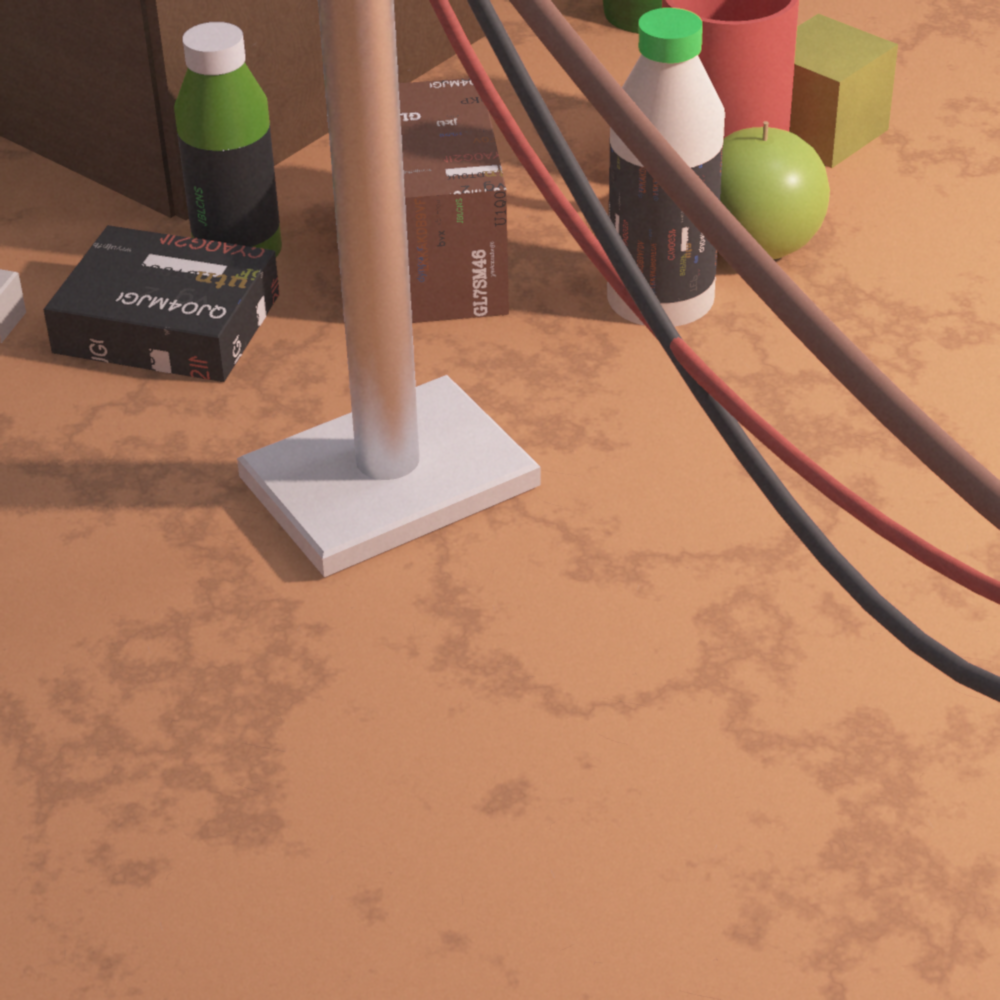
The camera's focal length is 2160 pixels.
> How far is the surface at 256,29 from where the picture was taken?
46.0 inches.
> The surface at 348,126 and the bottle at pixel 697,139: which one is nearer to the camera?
The surface at 348,126.
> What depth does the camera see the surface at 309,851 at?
33.3 inches.
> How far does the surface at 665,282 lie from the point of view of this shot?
42.7 inches.
